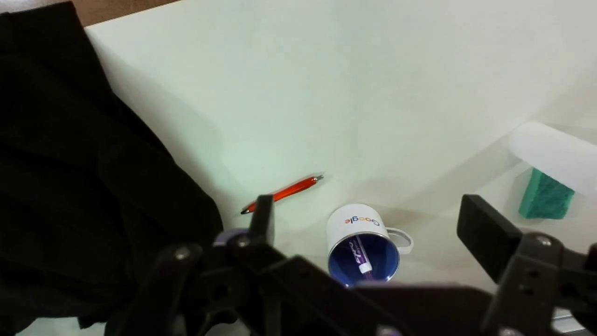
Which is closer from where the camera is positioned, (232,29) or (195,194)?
(232,29)

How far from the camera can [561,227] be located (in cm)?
55.3

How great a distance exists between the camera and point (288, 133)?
0.478 metres

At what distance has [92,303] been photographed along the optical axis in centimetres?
50.7

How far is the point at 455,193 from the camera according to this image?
20.53 inches

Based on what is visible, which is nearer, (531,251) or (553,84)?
(531,251)

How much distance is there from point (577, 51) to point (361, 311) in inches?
21.00

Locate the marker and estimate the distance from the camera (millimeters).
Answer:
(361,255), 493 millimeters

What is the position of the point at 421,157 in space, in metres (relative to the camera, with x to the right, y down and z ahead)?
(0.174, -0.017, 0.497)

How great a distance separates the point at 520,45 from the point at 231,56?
369 millimetres

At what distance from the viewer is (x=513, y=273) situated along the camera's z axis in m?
0.091

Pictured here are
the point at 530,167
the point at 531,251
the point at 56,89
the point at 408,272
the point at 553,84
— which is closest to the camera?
the point at 531,251

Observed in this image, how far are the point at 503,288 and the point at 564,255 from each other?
0.134 ft

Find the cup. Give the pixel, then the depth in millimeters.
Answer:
[347, 228], 454 millimeters

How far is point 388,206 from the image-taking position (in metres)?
0.528

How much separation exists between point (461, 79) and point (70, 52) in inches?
19.53

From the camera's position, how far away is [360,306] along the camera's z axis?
77 millimetres

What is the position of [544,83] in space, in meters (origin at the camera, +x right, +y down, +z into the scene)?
(0.324, -0.115, 0.457)

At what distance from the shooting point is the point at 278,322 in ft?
0.328
